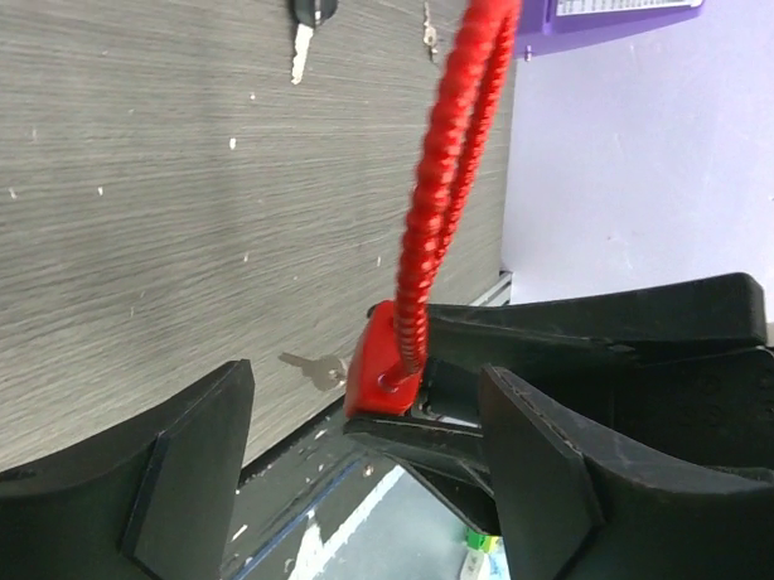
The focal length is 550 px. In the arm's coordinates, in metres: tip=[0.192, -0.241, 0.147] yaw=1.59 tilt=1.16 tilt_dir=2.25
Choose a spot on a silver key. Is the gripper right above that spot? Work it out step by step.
Silver key: pixel (304, 32)
Where the gripper would land: (55, 304)
Offset right in the image ≈ 0.162 m
Offset up in the image ≈ 0.125 m
Image right, in the arm's axes = (cos(yaw), sin(yaw)) = (cos(1.59), sin(1.59)) = (-0.019, 1.000)
Image up, in the arm's axes = (-sin(yaw), cos(yaw)) = (-1.000, -0.019)
Move = offset right × image right + offset up × image up = 0.162 × (-0.019, 1.000) + 0.125 × (-1.000, -0.019) = (-0.128, 0.160) m
Target = tip + move = (0.192, -0.241) + (-0.128, 0.160) = (0.064, -0.081) m
Distance to move = √((-0.128)² + 0.160²) = 0.205 m
Lined up (within 0.02 m)? 0.205 ≥ 0.02, so no
